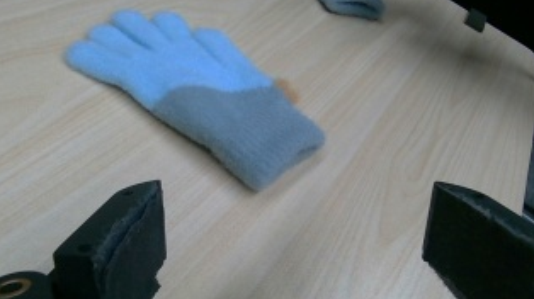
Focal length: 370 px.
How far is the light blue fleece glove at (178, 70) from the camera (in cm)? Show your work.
Real span: about 13.2 cm
Endpoints: (108, 23), (306, 157)
Apparent span = sqrt((306 - 108)^2 + (157 - 23)^2) = 239 px
Distance from the camera = focal length * real span / apparent span = 370 * 13.2 / 239 = 20.4 cm
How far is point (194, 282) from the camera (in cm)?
13.9
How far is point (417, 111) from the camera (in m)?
0.253
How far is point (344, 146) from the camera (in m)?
0.209
